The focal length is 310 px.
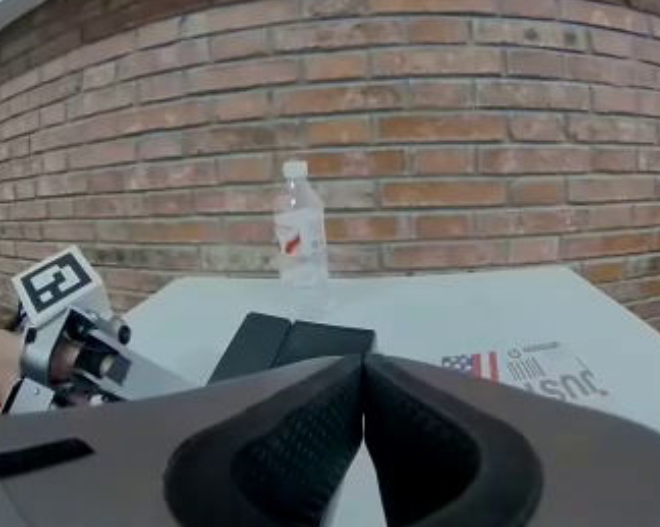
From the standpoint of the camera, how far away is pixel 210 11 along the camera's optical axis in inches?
18.05

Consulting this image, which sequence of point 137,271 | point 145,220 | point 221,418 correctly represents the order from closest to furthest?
point 221,418, point 145,220, point 137,271

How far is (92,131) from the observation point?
584 millimetres

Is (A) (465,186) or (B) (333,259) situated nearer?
(A) (465,186)

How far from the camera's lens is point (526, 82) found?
42.1 cm

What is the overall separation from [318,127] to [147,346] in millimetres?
447

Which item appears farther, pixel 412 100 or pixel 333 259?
pixel 333 259

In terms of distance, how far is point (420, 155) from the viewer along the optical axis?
0.50 metres

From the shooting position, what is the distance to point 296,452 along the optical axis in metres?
0.08

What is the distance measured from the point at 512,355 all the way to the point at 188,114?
655mm

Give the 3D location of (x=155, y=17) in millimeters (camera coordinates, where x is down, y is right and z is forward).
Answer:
(-490, -382, 475)

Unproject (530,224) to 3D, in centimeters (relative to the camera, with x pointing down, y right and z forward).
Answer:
(-6.3, 38.0, 51.1)

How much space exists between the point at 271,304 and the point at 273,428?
464 millimetres

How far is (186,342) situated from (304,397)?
0.41m

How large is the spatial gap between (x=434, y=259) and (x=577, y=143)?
361mm

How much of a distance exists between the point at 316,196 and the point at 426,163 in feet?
0.74

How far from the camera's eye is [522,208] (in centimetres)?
50.3

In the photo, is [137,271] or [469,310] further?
[137,271]

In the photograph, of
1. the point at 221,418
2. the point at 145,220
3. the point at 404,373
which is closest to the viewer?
the point at 221,418

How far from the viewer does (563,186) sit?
0.47m

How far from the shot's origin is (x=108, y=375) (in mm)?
190

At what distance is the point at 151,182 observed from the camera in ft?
1.97

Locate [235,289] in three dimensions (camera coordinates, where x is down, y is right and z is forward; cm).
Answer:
(5.3, -18.1, 58.9)
